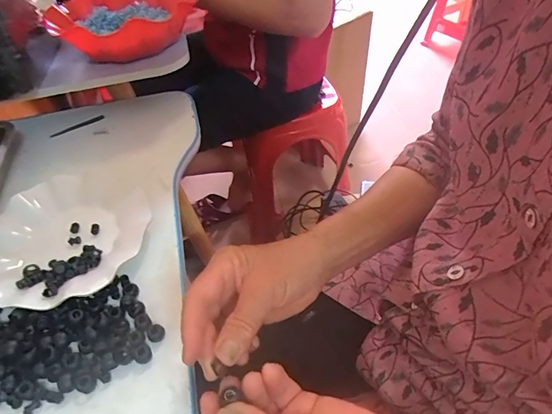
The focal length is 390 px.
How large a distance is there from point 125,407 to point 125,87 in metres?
0.48

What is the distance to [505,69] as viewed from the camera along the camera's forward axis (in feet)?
0.80

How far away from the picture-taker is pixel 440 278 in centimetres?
31.3

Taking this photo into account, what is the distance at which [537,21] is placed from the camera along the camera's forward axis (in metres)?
0.22

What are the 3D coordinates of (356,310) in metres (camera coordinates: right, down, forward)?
(0.087, 0.112, 0.423)

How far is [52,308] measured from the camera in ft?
1.20

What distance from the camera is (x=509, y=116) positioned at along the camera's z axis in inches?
10.09

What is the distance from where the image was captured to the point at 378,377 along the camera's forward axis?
37.0cm

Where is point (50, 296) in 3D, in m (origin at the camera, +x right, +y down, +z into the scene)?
(-0.216, 0.086, 0.372)

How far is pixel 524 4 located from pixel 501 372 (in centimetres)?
24.1

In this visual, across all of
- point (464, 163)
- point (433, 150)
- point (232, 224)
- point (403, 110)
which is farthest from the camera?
point (403, 110)

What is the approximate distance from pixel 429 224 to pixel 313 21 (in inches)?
18.57

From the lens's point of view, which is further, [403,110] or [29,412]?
[403,110]

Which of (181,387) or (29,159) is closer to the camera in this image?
(181,387)

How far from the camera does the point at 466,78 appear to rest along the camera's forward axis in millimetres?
289

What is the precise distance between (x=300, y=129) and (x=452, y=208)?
0.66m

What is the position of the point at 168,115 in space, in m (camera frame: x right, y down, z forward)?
(-0.167, -0.142, 0.595)

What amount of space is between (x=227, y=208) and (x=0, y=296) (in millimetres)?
880

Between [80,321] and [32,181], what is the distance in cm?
21.5

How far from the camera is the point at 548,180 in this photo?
0.23 meters

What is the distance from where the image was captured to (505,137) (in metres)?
0.27

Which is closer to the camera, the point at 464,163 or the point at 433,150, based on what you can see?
the point at 464,163

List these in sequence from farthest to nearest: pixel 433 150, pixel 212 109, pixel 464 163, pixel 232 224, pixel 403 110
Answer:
pixel 403 110 > pixel 232 224 > pixel 212 109 > pixel 433 150 > pixel 464 163
